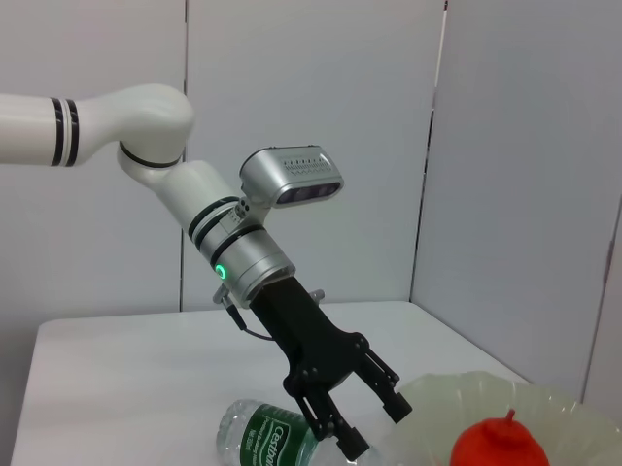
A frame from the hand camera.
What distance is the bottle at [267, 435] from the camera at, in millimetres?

Roughly 512 millimetres

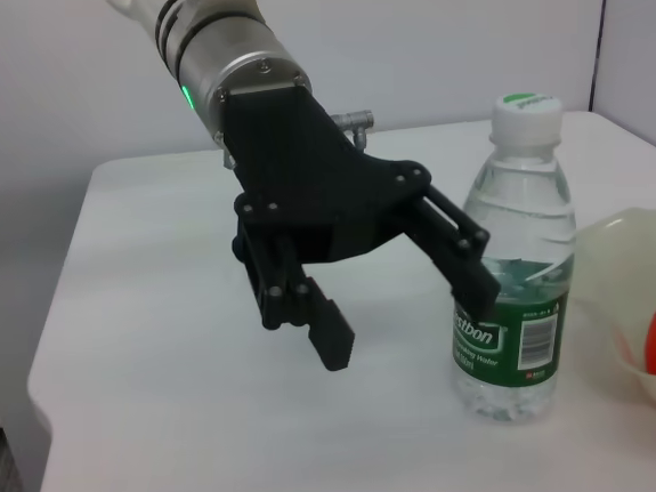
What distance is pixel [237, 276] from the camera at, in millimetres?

Roughly 551 millimetres

